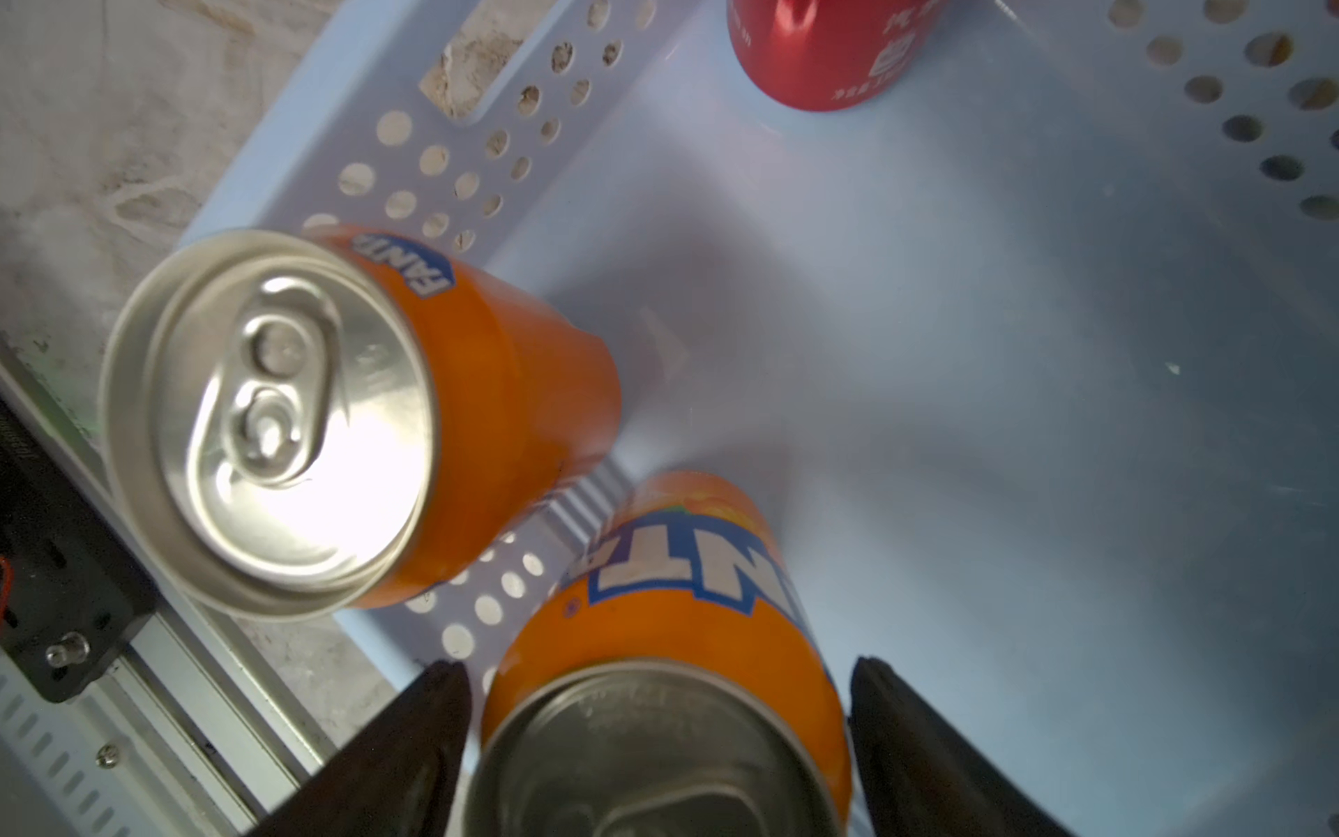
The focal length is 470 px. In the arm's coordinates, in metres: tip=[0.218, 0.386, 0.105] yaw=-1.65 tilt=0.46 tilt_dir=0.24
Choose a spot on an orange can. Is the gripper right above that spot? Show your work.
Orange can: pixel (674, 615)
Spot straight below the gripper: (696, 553)
Gap right in the image ≈ 0.005 m (as if seen from straight overhead; perspective puts the point's pixel left of the landing spot)
Gap up in the image ≈ 0.022 m (as if seen from straight overhead; perspective puts the point's pixel below the landing spot)
Image right, in the arm's axes = (cos(yaw), sin(yaw)) = (cos(-1.65), sin(-1.65)) = (-0.079, -0.997)
Image up, in the arm's axes = (-sin(yaw), cos(yaw)) = (0.997, -0.079)
Move = gap right × image right + gap up × image up = 0.005 × (-0.079, -0.997) + 0.022 × (0.997, -0.079) = (0.022, -0.007) m
Target = tip + move = (0.218, 0.386) + (0.022, -0.007) = (0.240, 0.379) m
Length of the move = √(0.022² + (-0.007)²) = 0.023 m
Lined up (within 0.02 m)? 0.023 ≥ 0.02, so no
